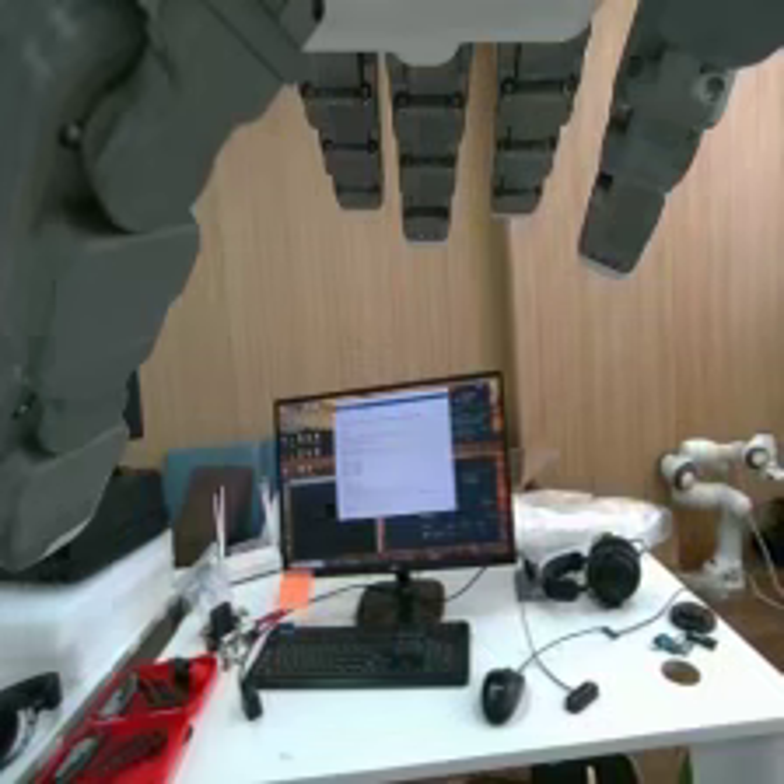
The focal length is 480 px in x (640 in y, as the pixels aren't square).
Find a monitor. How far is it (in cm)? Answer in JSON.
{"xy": [400, 481], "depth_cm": 109.4}
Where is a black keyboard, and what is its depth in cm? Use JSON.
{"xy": [292, 656], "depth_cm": 98.0}
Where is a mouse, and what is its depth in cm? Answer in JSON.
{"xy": [502, 691], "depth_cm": 78.6}
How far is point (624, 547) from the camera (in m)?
1.023
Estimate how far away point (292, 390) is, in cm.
275.3
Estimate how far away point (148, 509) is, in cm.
128.3
